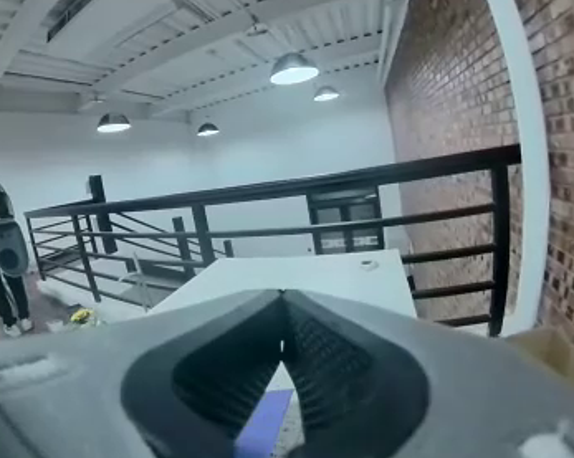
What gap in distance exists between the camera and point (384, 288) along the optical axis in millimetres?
550

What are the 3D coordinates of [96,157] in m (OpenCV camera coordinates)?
(-3.696, -1.194, 4.013)

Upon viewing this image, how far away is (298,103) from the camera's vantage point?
543.4 centimetres

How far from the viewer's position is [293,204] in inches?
248.22

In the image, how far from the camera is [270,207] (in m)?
6.38

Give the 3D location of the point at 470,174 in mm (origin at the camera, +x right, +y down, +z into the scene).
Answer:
(1264, -315, 1479)

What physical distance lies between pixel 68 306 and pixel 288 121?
17.753ft

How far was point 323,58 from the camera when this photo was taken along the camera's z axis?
3.83 meters

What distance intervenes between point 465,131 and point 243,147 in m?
5.33

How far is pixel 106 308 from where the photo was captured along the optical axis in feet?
6.26

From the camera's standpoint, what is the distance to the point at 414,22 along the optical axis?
1.69m

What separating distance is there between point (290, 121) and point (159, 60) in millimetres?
3481

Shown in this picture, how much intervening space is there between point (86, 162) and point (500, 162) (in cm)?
557.4

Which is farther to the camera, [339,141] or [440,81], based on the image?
[339,141]

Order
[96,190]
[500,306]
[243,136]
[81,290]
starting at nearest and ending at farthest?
[500,306], [81,290], [96,190], [243,136]

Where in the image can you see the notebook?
(260,448)

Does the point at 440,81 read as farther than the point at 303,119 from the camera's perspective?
No

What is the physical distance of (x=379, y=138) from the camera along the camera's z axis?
531.0cm
